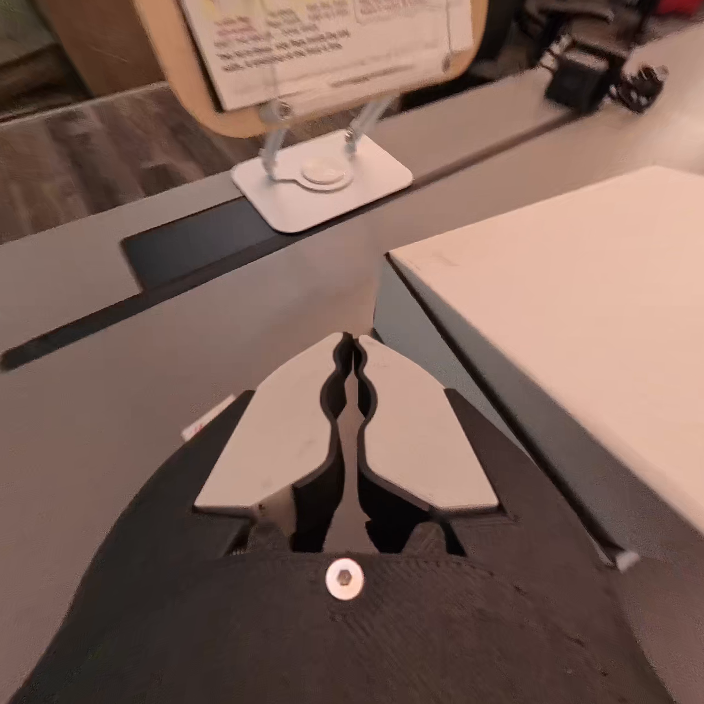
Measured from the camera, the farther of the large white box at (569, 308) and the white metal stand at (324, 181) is the white metal stand.
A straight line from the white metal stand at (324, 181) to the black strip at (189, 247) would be 19.9 cm long.
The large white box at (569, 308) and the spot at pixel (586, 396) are 6.4 cm apart.
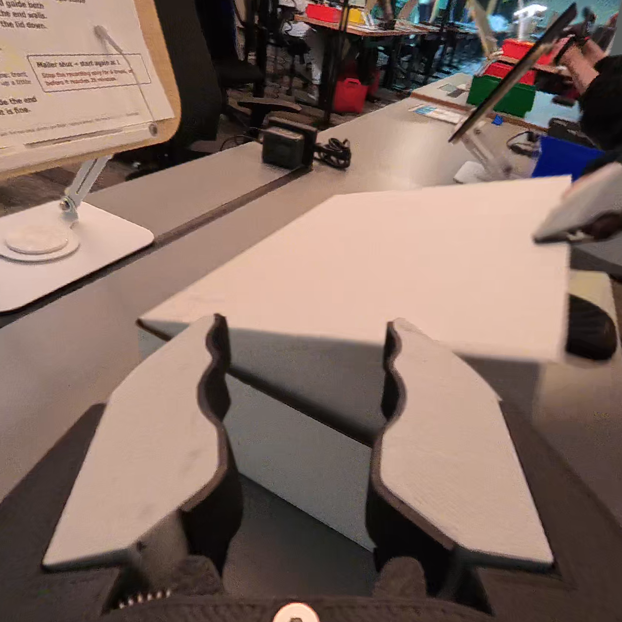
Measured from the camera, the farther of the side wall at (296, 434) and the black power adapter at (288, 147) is the black power adapter.
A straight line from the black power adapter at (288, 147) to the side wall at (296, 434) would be 70.6 cm long.
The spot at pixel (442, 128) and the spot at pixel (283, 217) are 115.1 cm apart.
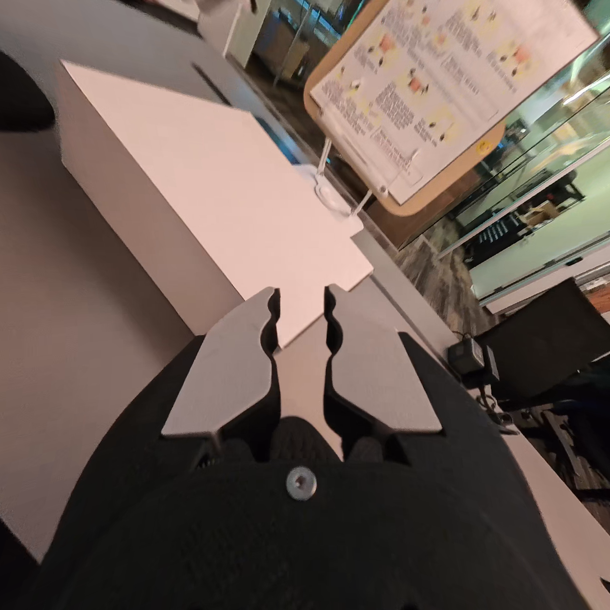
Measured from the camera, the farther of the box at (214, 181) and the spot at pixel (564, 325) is the spot at pixel (564, 325).
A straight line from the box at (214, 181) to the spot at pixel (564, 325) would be 133.5 cm long.
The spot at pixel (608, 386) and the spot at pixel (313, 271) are 258.3 cm apart.
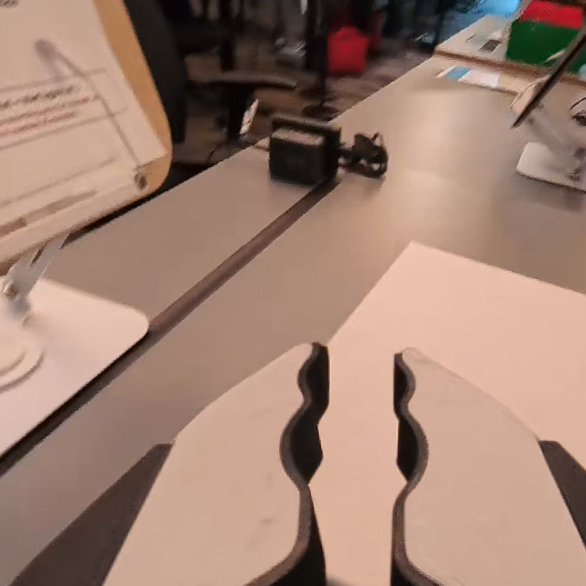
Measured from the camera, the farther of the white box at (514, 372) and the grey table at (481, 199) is the grey table.
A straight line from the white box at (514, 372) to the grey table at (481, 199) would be 58.0 cm long.
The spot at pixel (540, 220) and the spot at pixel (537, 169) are 33.8 cm apart.
